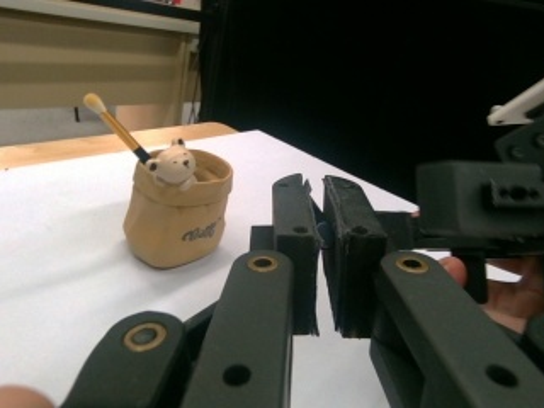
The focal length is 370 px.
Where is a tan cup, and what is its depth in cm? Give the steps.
Position in the image: (172, 226)
Endpoints: (131, 199), (223, 218)
Apparent size = √((223 - 131)² + (218 - 199)²) = 94 px
True size ≈ 7.4 cm
Distance from the camera = focal length · true size / apparent size = 370 · 7.4 / 94 = 29.1 cm
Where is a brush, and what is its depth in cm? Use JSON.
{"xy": [92, 101], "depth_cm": 25.1}
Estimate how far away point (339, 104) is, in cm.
109.8
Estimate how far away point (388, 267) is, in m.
0.074
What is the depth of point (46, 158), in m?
0.452
